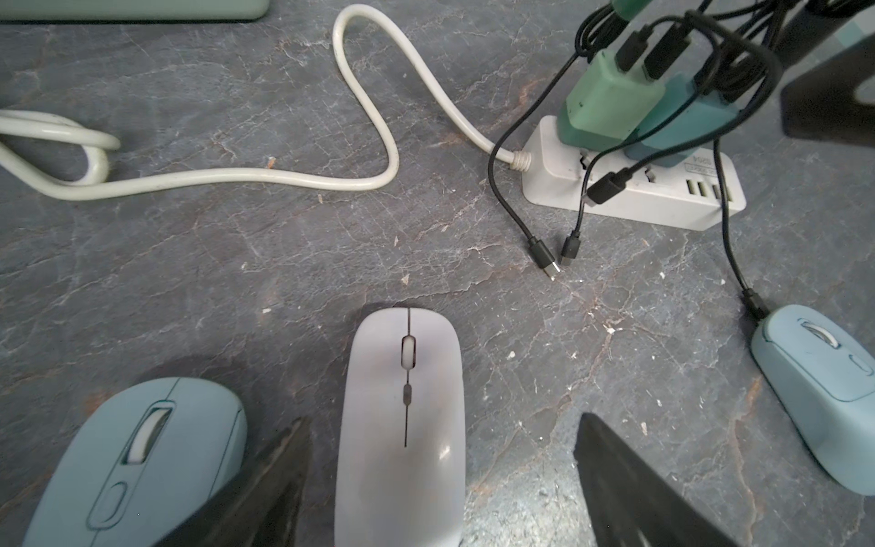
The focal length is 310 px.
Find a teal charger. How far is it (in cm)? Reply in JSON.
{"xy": [709, 112], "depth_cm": 17.2}
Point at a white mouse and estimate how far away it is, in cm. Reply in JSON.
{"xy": [399, 500], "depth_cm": 12.4}
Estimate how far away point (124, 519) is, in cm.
10.1
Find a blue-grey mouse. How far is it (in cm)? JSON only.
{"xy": [153, 454], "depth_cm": 11.3}
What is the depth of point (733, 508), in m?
0.172
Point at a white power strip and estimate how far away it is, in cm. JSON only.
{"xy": [670, 196], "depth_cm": 20.6}
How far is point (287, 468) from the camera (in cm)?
8.3
